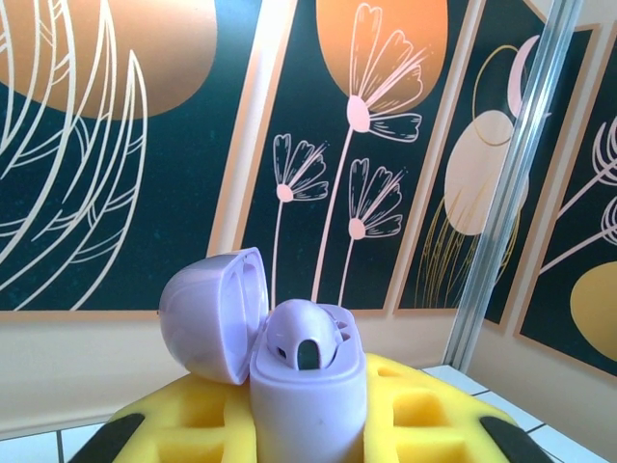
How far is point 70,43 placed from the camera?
338 mm

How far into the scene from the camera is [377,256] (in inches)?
25.31

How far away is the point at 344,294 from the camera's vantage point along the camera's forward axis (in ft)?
2.027

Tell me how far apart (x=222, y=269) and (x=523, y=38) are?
2.892 ft

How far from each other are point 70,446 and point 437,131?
65.7 cm

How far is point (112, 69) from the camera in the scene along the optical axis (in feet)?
1.186

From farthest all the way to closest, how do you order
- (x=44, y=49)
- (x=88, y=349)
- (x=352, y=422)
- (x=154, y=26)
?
(x=88, y=349) → (x=154, y=26) → (x=44, y=49) → (x=352, y=422)

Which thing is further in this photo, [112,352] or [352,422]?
[112,352]

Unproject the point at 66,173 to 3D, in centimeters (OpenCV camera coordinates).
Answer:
(-22.9, -5.7, 35.9)

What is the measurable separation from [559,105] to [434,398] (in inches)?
35.02

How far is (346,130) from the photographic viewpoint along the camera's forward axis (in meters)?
0.539

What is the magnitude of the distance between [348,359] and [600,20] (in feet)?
3.143

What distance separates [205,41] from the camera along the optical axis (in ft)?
1.320

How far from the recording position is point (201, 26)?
1.298ft

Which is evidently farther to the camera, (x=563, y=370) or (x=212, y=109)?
(x=563, y=370)

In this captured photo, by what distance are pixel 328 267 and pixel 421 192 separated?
0.227 metres

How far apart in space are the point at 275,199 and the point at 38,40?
285mm

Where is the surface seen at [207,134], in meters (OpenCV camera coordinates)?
(-0.111, -0.111, 0.428)

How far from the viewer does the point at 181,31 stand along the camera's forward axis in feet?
1.268

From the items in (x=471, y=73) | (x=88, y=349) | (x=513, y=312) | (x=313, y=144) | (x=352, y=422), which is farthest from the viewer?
(x=513, y=312)

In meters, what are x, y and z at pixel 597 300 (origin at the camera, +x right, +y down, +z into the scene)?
(0.521, 0.120, 0.676)

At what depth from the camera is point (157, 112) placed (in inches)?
15.49

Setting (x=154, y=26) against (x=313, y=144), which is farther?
(x=313, y=144)
